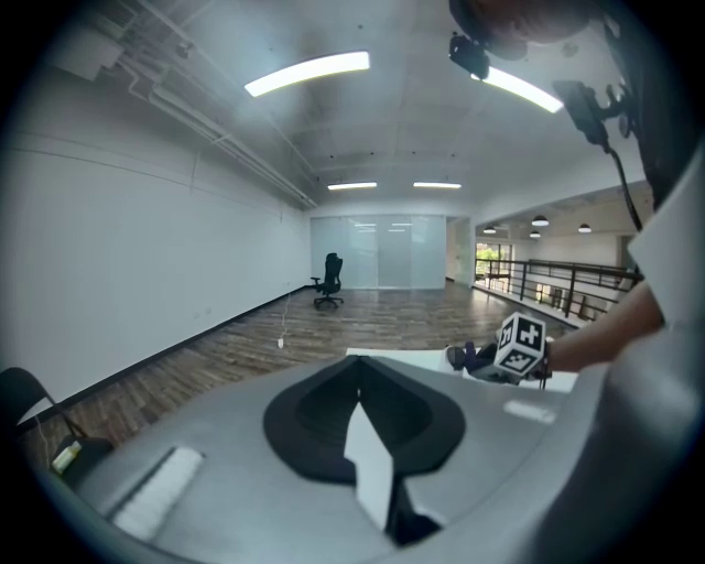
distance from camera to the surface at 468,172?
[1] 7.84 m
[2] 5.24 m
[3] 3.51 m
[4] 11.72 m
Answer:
3
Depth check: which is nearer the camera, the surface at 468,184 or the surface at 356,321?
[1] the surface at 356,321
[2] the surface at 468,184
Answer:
1
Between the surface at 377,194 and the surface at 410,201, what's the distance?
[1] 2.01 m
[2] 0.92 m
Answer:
2
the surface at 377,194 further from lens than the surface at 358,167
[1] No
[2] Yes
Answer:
2
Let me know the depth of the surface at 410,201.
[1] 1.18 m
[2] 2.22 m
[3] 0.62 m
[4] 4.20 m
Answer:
4
